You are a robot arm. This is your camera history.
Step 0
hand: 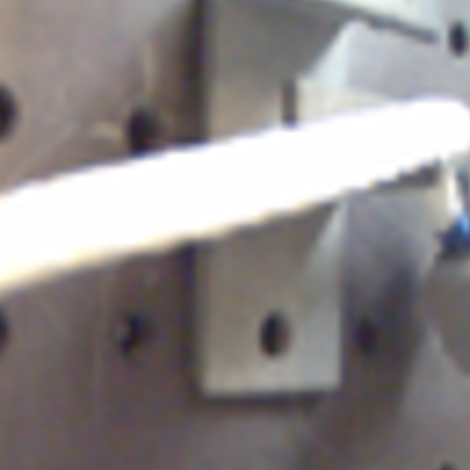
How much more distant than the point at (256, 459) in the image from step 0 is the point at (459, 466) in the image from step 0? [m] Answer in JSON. {"estimate_m": 0.027}
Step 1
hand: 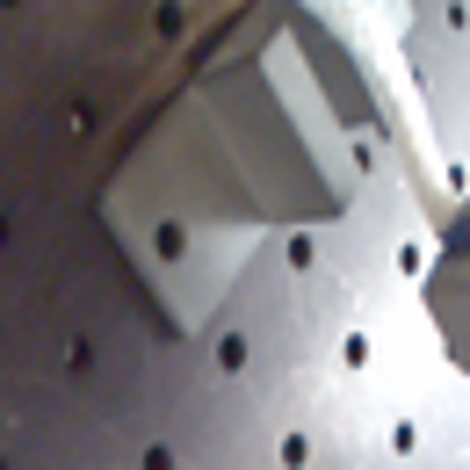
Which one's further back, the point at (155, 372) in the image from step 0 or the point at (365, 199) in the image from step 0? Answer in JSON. {"estimate": "point at (365, 199) in the image from step 0"}
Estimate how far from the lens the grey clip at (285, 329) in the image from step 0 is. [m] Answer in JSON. {"estimate_m": 0.131}
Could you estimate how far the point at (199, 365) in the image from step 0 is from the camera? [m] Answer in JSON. {"estimate_m": 0.121}
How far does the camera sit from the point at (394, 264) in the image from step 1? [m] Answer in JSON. {"estimate_m": 0.183}
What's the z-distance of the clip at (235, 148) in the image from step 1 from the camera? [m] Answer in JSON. {"estimate_m": 0.153}
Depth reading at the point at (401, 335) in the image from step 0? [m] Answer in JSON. {"estimate_m": 0.147}
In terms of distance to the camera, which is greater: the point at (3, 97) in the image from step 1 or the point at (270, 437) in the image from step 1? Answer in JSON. {"estimate": "point at (270, 437) in the image from step 1"}
